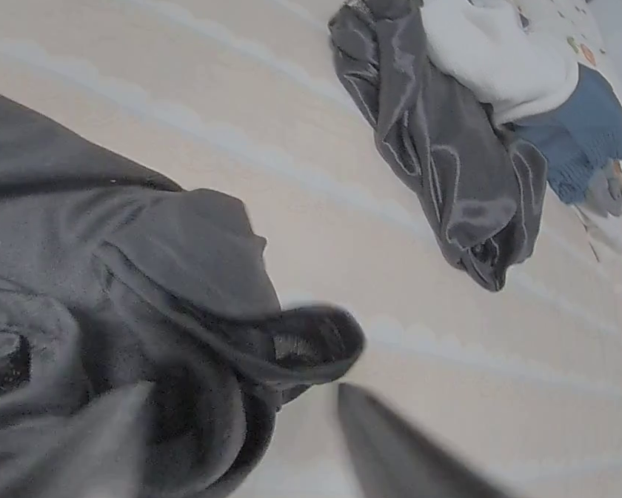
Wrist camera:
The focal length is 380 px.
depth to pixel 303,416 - 6.7 inches
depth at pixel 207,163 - 7.1 inches
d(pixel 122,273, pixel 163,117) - 3.4 inches
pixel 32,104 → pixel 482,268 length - 11.6 inches
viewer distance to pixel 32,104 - 5.3 inches
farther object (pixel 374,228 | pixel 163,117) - pixel 374,228
